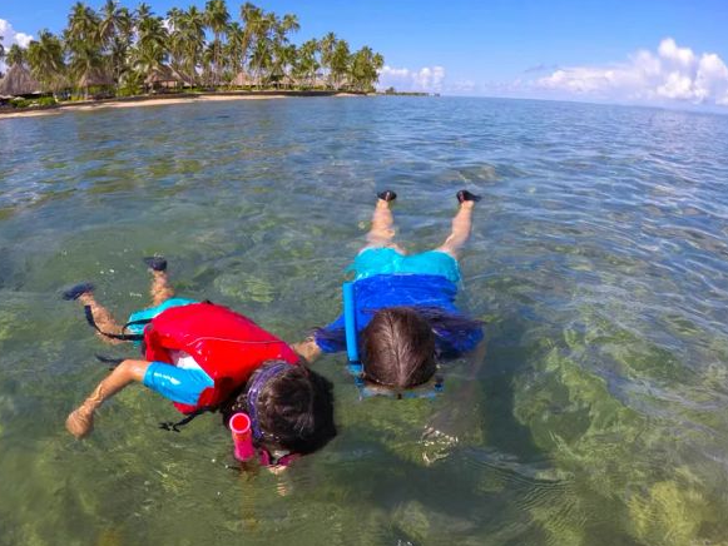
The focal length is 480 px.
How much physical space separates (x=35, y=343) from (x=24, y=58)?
7663 centimetres

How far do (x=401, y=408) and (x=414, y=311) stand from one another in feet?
3.23

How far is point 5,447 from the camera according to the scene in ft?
11.2

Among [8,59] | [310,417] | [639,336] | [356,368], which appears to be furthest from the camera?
[8,59]

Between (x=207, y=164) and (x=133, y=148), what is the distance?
5.77 metres

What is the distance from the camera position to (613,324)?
4889mm

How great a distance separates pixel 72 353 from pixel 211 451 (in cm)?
201

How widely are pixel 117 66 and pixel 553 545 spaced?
8252cm

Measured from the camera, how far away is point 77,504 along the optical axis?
118 inches

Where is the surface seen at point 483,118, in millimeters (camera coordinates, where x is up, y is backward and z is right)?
(10806, -33290, 8328)

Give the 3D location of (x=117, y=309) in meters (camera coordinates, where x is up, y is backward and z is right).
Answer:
(-0.40, -5.24, -2.67)

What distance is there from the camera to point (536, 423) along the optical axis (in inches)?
142

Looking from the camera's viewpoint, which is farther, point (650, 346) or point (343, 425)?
point (650, 346)

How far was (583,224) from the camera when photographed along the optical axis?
809 cm

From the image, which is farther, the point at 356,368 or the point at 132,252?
the point at 132,252

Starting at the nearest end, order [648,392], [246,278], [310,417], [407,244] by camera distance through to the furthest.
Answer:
[310,417] < [648,392] < [246,278] < [407,244]

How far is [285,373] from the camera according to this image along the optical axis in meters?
2.63

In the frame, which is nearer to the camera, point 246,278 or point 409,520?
point 409,520

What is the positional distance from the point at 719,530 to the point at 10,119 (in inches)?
1892

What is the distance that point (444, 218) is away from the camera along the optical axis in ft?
27.1

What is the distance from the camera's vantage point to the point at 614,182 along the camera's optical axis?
11.8 m

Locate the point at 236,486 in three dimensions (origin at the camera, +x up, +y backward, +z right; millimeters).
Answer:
(-1360, -3078, -812)

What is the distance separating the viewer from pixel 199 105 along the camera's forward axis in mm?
46900
